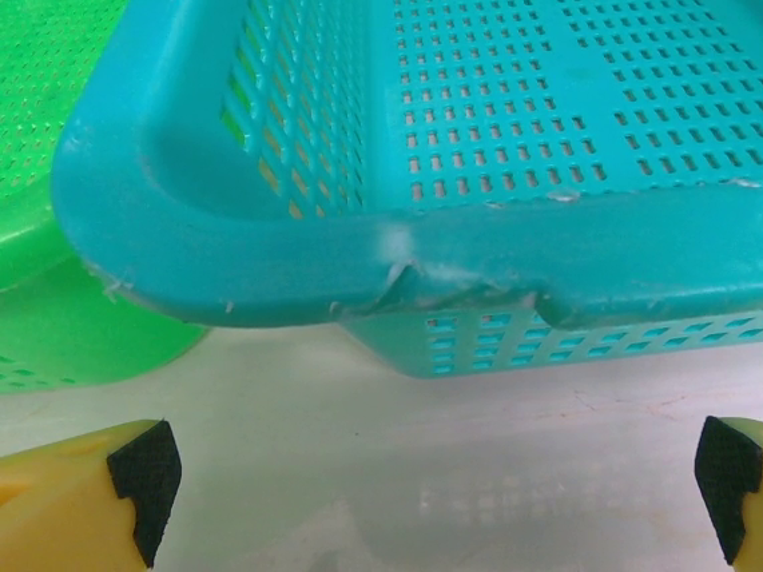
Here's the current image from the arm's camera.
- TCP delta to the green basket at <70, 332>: Left by 3.4 inches, then up by 0.1 inches, then forward by 1.2 inches.
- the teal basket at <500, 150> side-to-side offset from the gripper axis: Right by 1.1 inches.
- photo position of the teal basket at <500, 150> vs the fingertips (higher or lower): Higher.
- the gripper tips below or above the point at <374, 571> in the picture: Above.
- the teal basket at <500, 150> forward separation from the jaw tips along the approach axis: 5.7 inches.
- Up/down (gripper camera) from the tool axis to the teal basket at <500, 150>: Up.
